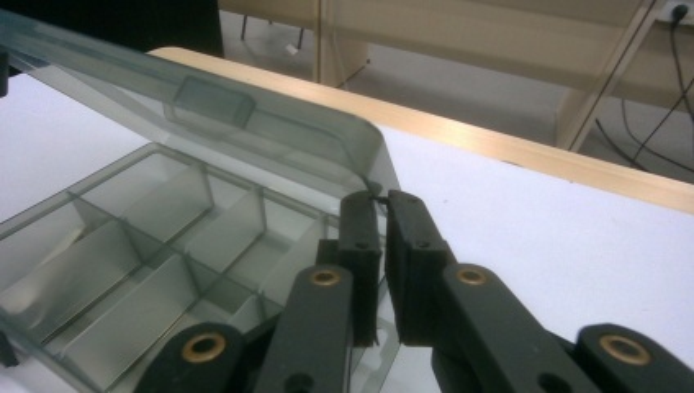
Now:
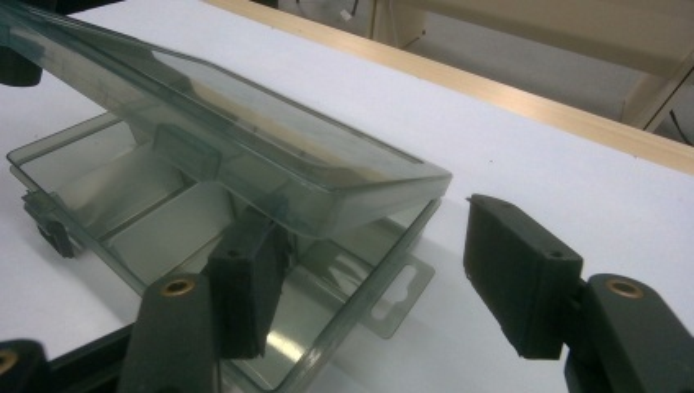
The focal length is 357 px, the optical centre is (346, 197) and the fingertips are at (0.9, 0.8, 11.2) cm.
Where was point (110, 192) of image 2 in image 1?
[59, 285]
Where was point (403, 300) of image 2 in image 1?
[377, 369]
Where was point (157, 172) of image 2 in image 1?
[112, 253]
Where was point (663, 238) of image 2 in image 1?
[605, 261]
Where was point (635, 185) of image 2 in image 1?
[576, 211]
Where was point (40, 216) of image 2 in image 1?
out of view
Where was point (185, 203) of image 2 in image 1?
[157, 281]
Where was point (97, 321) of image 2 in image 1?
out of view
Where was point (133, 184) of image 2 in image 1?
[84, 272]
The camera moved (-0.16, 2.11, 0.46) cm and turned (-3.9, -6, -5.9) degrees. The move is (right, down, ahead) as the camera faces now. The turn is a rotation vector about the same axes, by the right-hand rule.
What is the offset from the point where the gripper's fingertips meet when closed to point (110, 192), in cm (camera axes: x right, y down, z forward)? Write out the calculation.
Same point in image 1: (59, 285)
Lens distortion: small
Corrected for the turn = (59, 285) rotated by (3.9, 6, 5.9) degrees = (113, 229)
Parallax in y = 229 - 192 = 37 px
Pixels from centre = 229 - 197 = 32 px
Depth = (focal length * move down - pixels from centre * move ahead) / parallax = (357 * 2.11 - 32 * 0.46) / 37 = (753.27 - 14.72) / 37 = 738.55 / 37 = 20.0 cm
Right of the camera = (x - centre x) * depth / focal length = (110 - 346) * 20.0 / 357 = -13.2 cm
Down from the camera = (y - centre y) * depth / focal length = (192 - 197) * 20.0 / 357 = -0.3 cm
Offset = (right, down, depth) - fingertips = (-13.2, -0.3, 20.0) - (0.9, 0.8, 11.2) = (-14.1, -1.1, 8.8) cm
Between the fingers? no
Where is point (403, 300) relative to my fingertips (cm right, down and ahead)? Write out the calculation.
Same point in image 1: (377, 369)
Lens distortion: small
Corrected for the turn = (377, 369) rotated by (3.9, 6, 5.9) degrees = (397, 346)
Parallax in y = 346 - 300 = 46 px
Pixels from centre = 346 - 197 = 149 px
Depth = (focal length * move down - pixels from centre * move ahead) / parallax = (357 * 2.11 - 149 * 0.46) / 46 = (753.27 - 68.54) / 46 = 684.73 / 46 = 14.9 cm
Right of the camera = (x - centre x) * depth / focal length = (403 - 346) * 14.9 / 357 = 2.4 cm
Down from the camera = (y - centre y) * depth / focal length = (300 - 197) * 14.9 / 357 = 4.3 cm
Offset = (right, down, depth) - fingertips = (2.4, 4.3, 14.9) - (0.9, 0.8, 11.2) = (1.5, 3.5, 3.7) cm
Between the fingers? no
